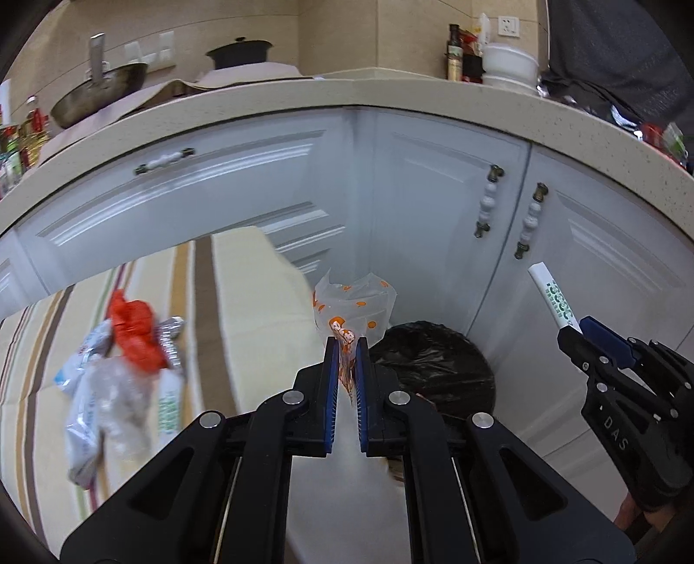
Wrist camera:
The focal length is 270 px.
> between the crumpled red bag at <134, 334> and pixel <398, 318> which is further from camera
pixel <398, 318>
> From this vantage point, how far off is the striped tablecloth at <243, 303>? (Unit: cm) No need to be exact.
25
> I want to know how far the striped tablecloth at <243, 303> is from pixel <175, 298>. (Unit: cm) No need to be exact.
9
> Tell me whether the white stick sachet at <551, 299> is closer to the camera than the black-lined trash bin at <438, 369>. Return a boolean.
True
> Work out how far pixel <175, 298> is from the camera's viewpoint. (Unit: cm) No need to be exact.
26
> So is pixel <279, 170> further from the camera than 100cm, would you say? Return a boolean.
False
